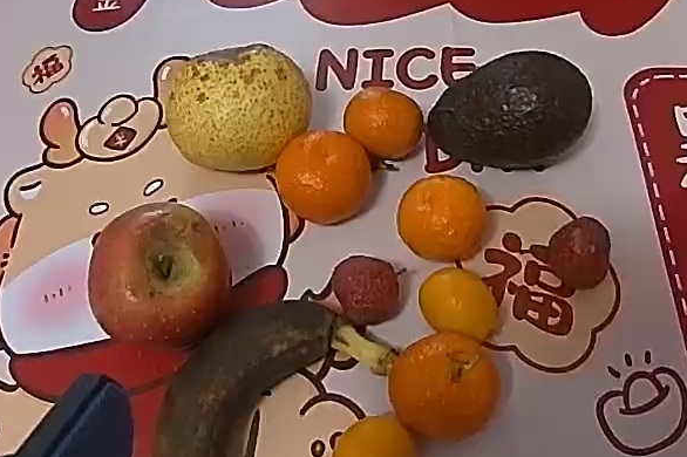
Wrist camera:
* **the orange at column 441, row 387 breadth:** 4 centimeters
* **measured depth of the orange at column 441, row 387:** 27 centimeters
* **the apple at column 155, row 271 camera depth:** 28 centimeters
